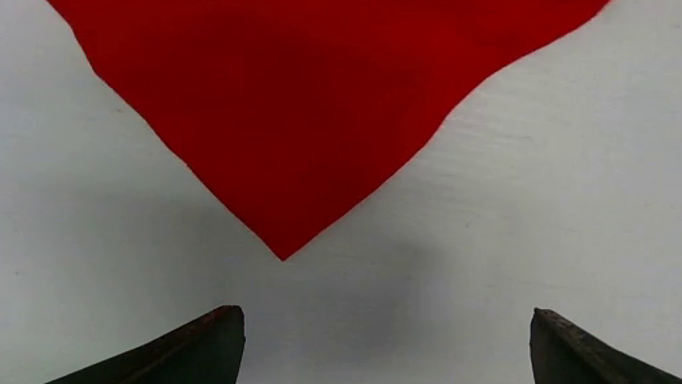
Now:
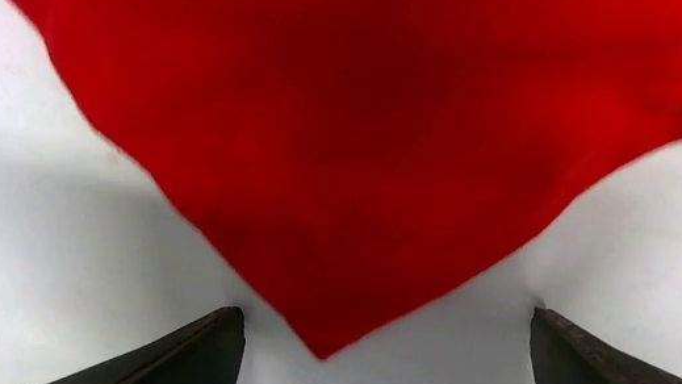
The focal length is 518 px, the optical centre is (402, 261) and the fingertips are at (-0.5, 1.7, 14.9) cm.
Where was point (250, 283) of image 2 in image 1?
[229, 208]
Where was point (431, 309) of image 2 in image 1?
[359, 212]
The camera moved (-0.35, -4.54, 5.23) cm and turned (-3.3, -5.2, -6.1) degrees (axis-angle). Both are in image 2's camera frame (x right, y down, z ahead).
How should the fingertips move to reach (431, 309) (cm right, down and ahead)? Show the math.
Same point in image 1: (359, 212)
Lens distortion: small
Without the rotation = (359, 212) rotated by (3.3, 5.2, 6.1) degrees = (413, 180)
Shift in y = 180 - 309 = -129 px
Pixels from centre = 180 - 261 = -81 px
Depth = (focal length · move down - pixels from centre · move ahead) / shift = (518 · (-4.54) - (-81) · 5.23) / (-129) = (-2351.72 - (-423.63)) / (-129) = -1928.09 / (-129) = 14.9 cm
Right of the camera = (x - centre x) · depth / focal length = (431 - 402) · 14.9 / 518 = 0.8 cm
Down from the camera = (y - centre y) · depth / focal length = (309 - 261) · 14.9 / 518 = 1.4 cm
From the fingertips = (right, down, depth) - fingertips = (0.8, 1.4, 14.9) - (-0.5, 1.7, 14.9) = (1.3, -0.3, 0.0) cm
Would closing now pinch that exact spot? yes
